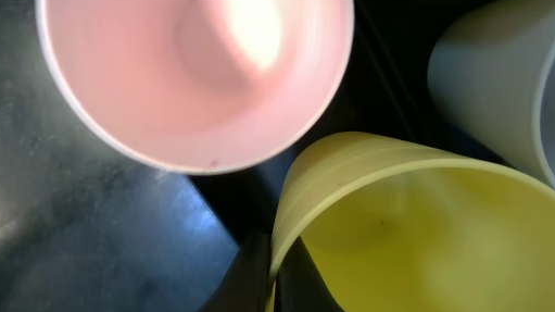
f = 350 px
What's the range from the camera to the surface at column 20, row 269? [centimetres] 18.4
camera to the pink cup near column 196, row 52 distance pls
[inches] 5.7
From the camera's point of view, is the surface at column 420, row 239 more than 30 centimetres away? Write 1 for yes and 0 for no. 0
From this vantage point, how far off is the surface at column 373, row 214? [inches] 6.5
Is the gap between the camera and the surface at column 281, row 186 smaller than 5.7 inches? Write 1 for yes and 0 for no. 0
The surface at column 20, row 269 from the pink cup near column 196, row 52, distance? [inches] 6.1
